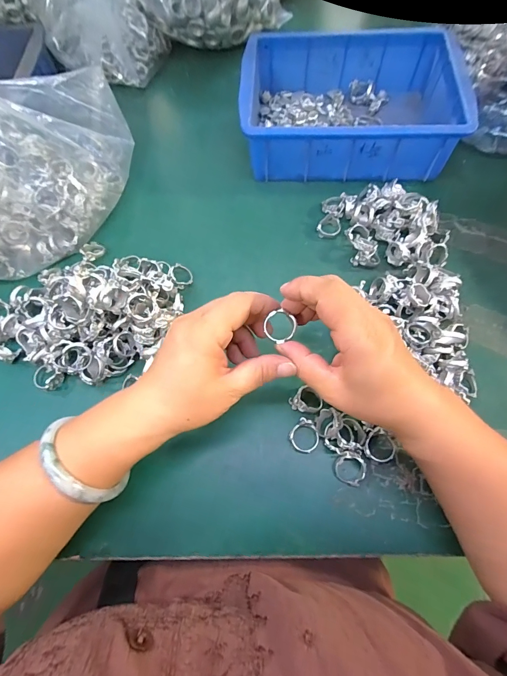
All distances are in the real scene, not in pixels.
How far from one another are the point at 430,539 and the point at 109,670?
234mm

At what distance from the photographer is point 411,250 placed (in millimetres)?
352

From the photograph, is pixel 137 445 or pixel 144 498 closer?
pixel 137 445

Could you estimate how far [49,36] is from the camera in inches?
17.47

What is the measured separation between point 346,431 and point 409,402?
0.090 m

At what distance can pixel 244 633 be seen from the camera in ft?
0.605

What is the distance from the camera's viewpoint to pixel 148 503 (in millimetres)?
286

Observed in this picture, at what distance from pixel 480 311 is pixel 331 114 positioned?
314 millimetres

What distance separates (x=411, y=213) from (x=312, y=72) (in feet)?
0.816

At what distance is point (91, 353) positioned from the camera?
30.6cm

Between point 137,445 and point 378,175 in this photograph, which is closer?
point 137,445

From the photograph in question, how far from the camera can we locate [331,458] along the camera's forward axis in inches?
11.52

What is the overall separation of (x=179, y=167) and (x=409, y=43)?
319mm

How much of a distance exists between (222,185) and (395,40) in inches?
10.62

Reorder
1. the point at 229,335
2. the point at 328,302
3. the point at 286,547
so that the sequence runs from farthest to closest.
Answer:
the point at 286,547 → the point at 229,335 → the point at 328,302

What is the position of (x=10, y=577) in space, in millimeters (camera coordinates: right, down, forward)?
(-157, 154, 217)

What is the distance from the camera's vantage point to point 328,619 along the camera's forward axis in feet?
0.618

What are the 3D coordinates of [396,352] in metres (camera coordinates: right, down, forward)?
(0.090, 0.009, 0.211)

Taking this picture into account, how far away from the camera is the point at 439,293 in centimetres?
32.4

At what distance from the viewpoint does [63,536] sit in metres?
0.245

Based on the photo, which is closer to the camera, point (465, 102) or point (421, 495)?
point (421, 495)

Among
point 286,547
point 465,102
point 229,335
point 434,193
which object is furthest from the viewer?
point 434,193

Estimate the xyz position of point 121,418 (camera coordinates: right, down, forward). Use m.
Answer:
(-0.088, 0.053, 0.224)
